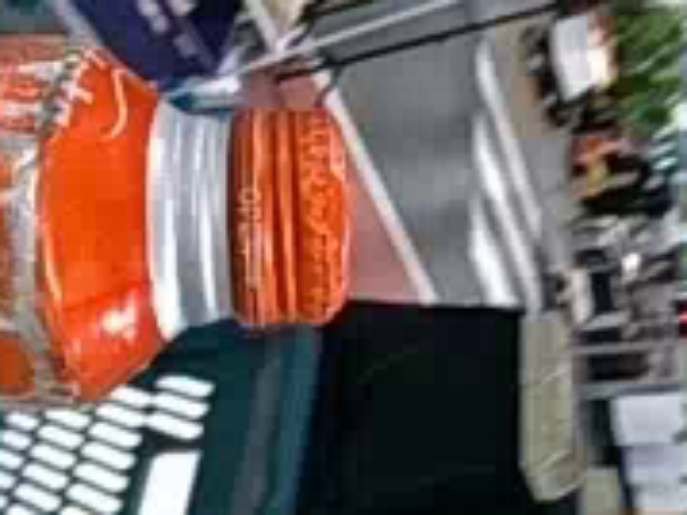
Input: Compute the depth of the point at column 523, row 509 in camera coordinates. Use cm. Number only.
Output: 267.4
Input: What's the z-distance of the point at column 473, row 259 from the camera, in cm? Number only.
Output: 550.2
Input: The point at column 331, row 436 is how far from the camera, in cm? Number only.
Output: 277.3
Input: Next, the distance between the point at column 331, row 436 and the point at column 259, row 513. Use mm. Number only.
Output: 2385
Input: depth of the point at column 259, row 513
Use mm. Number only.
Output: 432
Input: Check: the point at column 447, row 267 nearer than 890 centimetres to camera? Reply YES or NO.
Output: YES.
